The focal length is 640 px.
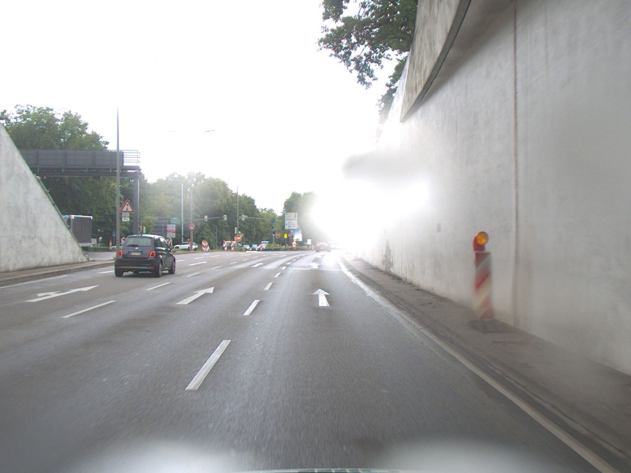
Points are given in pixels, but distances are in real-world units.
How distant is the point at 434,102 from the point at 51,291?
34.9 ft

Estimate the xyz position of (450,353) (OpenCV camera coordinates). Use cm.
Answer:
(181, 150, 856)

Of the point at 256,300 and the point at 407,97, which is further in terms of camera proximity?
the point at 407,97

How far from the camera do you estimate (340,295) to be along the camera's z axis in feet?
54.6

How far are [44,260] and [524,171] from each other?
20.3 m

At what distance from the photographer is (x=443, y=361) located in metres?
7.93

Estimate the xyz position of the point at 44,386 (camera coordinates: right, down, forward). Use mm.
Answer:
(-2623, 1386, 6174)

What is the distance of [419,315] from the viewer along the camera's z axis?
492 inches

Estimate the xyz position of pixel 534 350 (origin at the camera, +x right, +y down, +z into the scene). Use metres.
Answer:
(2.75, 1.36, 8.01)

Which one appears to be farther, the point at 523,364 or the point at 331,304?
the point at 331,304

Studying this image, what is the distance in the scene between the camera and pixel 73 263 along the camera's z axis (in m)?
25.2

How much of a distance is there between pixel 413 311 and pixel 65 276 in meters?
12.1

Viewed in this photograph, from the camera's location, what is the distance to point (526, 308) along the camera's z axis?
9.63 m

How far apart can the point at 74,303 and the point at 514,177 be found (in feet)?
28.7

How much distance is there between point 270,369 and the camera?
716 cm

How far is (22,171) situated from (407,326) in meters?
17.0

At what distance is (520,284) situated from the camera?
9927mm

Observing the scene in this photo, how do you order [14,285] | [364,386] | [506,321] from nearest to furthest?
[364,386], [506,321], [14,285]

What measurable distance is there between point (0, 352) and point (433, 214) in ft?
37.2

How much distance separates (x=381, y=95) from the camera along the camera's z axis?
43.4 m

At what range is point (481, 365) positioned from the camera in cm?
775

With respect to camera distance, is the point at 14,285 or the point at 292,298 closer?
the point at 292,298

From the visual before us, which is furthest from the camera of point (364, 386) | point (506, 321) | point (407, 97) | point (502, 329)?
point (407, 97)
